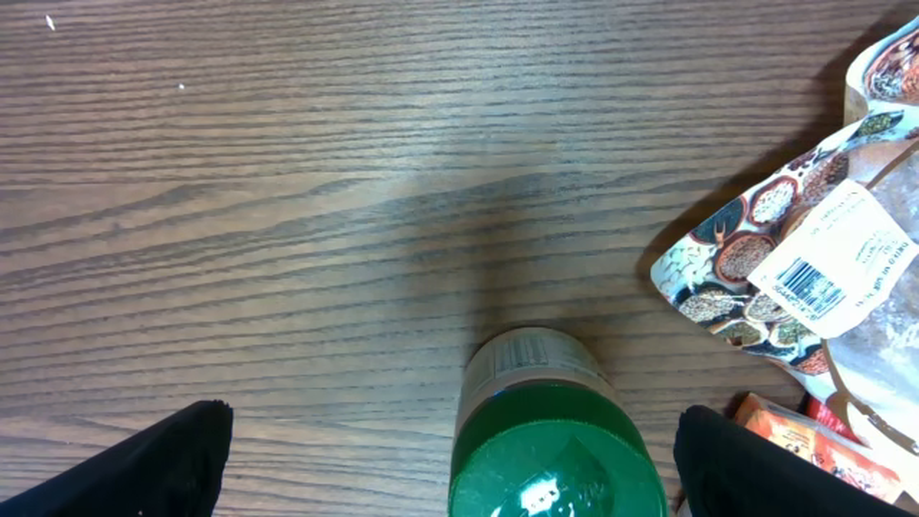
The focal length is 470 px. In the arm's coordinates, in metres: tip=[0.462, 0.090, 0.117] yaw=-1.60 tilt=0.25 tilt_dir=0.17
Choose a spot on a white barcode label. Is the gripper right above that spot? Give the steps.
White barcode label: at (830, 270)
Where the gripper would land: (470, 284)
Offset right in the picture: about 0.130 m
Offset up in the picture: about 0.018 m
Picture right, in the arm's axes = (cos(yaw), sin(yaw)) = (cos(-1.60), sin(-1.60)) = (-0.029, -1.000)
Picture up, in the arm's axes = (-sin(yaw), cos(yaw)) = (1.000, -0.029)
Move = offset right * picture right + offset up * picture up = 0.130 * (-0.029, -1.000) + 0.018 * (1.000, -0.029) = (0.014, -0.131) m
Target = tip + move = (0.462, 0.090) + (0.014, -0.131) = (0.476, -0.041) m
Length of the move = sqrt(0.014^2 + (-0.131)^2) = 0.132 m
Lined up (within 0.02 m)? 0.132 >= 0.02, so no
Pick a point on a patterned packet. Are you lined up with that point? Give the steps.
Patterned packet: at (783, 252)
Where the gripper would land: (470, 284)
Offset right in the picture: about 0.114 m
Offset up in the picture: about 0.023 m
Picture right, in the arm's axes = (cos(yaw), sin(yaw)) = (cos(-1.60), sin(-1.60)) = (-0.029, -1.000)
Picture up, in the arm's axes = (-sin(yaw), cos(yaw)) = (1.000, -0.029)
Move = offset right * picture right + offset up * picture up = 0.114 * (-0.029, -1.000) + 0.023 * (1.000, -0.029) = (0.020, -0.115) m
Target = tip + move = (0.462, 0.090) + (0.020, -0.115) = (0.482, -0.025) m
Length of the move = sqrt(0.020^2 + (-0.115)^2) = 0.117 m
Lined up (within 0.02 m)? 0.117 >= 0.02, so no
